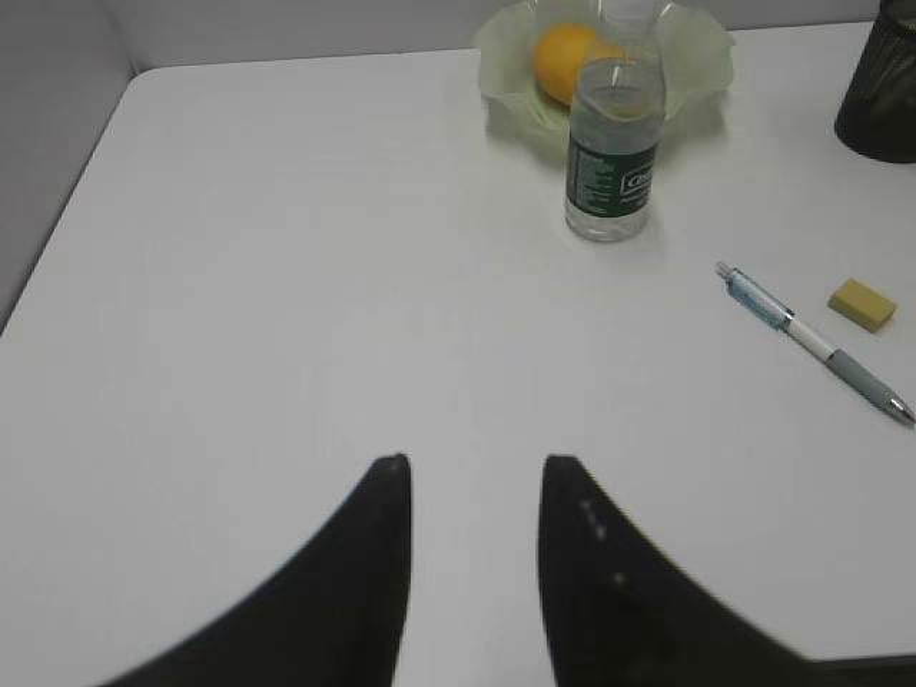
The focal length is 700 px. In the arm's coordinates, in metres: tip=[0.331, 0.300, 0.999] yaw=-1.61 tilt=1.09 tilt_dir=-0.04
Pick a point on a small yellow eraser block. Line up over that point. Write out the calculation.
Small yellow eraser block: pixel (856, 301)
Spot straight below the gripper: below the picture
Gap right in the picture ≈ 0.243 m
Gap up in the picture ≈ 0.247 m
Picture right, in the arm's axes = (cos(yaw), sin(yaw)) = (cos(-1.61), sin(-1.61)) = (-0.039, -0.999)
Picture up, in the arm's axes = (-sin(yaw), cos(yaw)) = (0.999, -0.039)
Move = gap right × picture right + gap up × picture up = 0.243 × (-0.039, -0.999) + 0.247 × (0.999, -0.039) = (0.237, -0.252) m
Target = tip + move = (0.331, 0.300) + (0.237, -0.252) = (0.568, 0.048) m
Distance to move = √(0.237² + (-0.252)²) = 0.346 m
Lined up before moving (within 0.02 m)? 0.346 ≥ 0.02, so no
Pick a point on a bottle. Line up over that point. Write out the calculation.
Bottle: pixel (619, 103)
Spot straight below the gripper: below the picture
Gap right in the picture ≈ 0.091 m
Gap up in the picture ≈ 0.325 m
Picture right, in the arm's axes = (cos(yaw), sin(yaw)) = (cos(-1.61), sin(-1.61)) = (-0.039, -0.999)
Picture up, in the arm's axes = (-sin(yaw), cos(yaw)) = (0.999, -0.039)
Move = gap right × picture right + gap up × picture up = 0.091 × (-0.039, -0.999) + 0.325 × (0.999, -0.039) = (0.321, -0.104) m
Target = tip + move = (0.331, 0.300) + (0.321, -0.104) = (0.652, 0.196) m
Distance to move = √(0.321² + (-0.104)²) = 0.337 m
Lined up before moving (within 0.02 m)? 0.337 ≥ 0.02, so no
